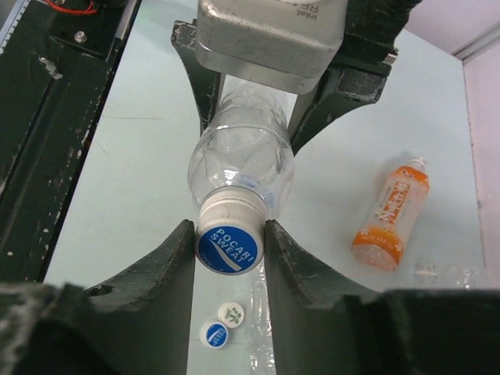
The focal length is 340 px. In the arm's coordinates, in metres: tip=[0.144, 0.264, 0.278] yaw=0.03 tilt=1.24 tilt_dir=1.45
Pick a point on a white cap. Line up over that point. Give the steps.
White cap: at (233, 209)
Spot straight below the gripper: (229, 227)
Gap right in the image ≈ -0.003 m
Gap up in the image ≈ 0.004 m
Image right, in the arm's axes = (cos(yaw), sin(yaw)) = (cos(0.03), sin(0.03)) = (1.000, 0.030)
Image up, in the arm's axes = (-sin(yaw), cos(yaw)) = (-0.030, 1.000)
Move = gap right * image right + gap up * image up = -0.003 * (1.000, 0.030) + 0.004 * (-0.030, 1.000) = (-0.003, 0.004) m
Goal = tip + move = (0.144, 0.264) + (-0.003, 0.004) = (0.141, 0.268) m
Length of the move = sqrt((-0.003)^2 + 0.004^2) = 0.005 m
Already lined up (within 0.02 m)? 0.005 < 0.02, so yes
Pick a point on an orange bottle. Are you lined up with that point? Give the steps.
Orange bottle: at (379, 241)
Spot straight below the gripper: (229, 227)
Gap right in the image ≈ 0.308 m
Gap up in the image ≈ 0.043 m (measured in the arm's xy plane; from this camera angle, the point appears below the landing spot)
Image right, in the arm's axes = (cos(yaw), sin(yaw)) = (cos(0.03), sin(0.03)) = (1.000, 0.030)
Image up, in the arm's axes = (-sin(yaw), cos(yaw)) = (-0.030, 1.000)
Move = gap right * image right + gap up * image up = 0.308 * (1.000, 0.030) + 0.043 * (-0.030, 1.000) = (0.307, 0.052) m
Goal = tip + move = (0.144, 0.264) + (0.307, 0.052) = (0.451, 0.316) m
Length of the move = sqrt(0.307^2 + 0.052^2) = 0.311 m
Lined up (within 0.02 m)? 0.311 >= 0.02, so no
